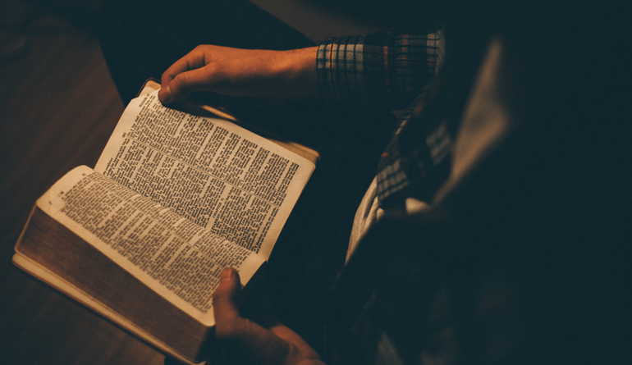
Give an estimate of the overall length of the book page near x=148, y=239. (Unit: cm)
I'd put the book page near x=148, y=239 at 20.0 centimeters.
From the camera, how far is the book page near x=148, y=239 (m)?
Roughly 0.316 meters from the viewpoint.
